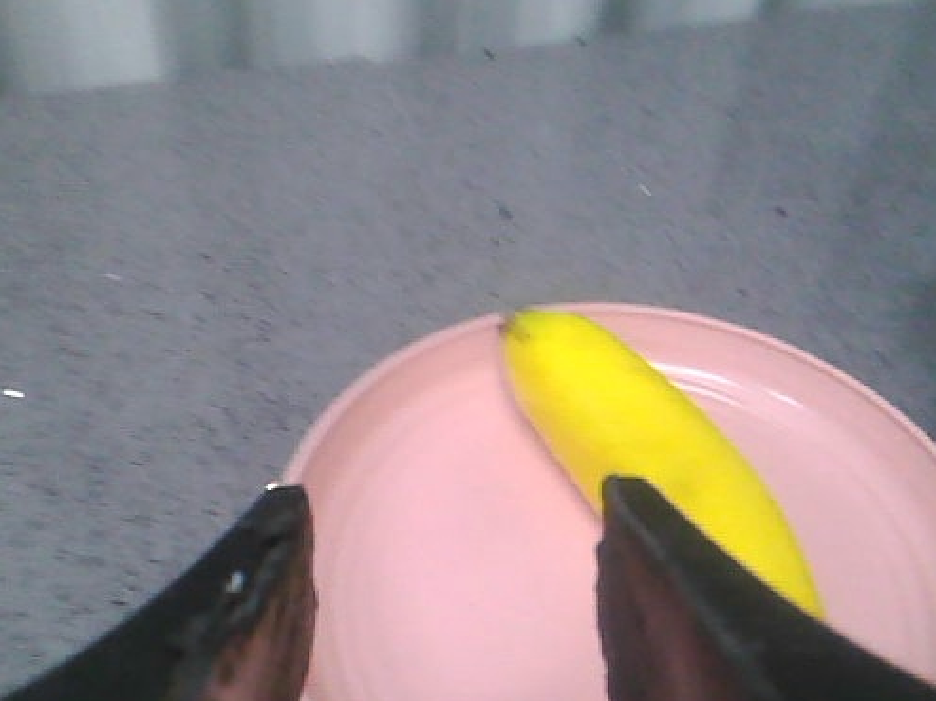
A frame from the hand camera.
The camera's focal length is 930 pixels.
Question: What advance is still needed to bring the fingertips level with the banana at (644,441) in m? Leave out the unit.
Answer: 0.14

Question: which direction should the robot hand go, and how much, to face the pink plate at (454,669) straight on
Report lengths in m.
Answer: right: 0.00, then down: 0.10

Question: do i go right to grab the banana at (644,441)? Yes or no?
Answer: Yes.

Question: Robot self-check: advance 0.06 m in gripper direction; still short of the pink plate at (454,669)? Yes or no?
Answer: Yes.

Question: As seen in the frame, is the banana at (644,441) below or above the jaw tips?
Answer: Above.

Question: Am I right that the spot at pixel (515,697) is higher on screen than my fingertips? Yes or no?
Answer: No.

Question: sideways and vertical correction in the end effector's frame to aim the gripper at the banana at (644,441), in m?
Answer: right: 0.06, then down: 0.05

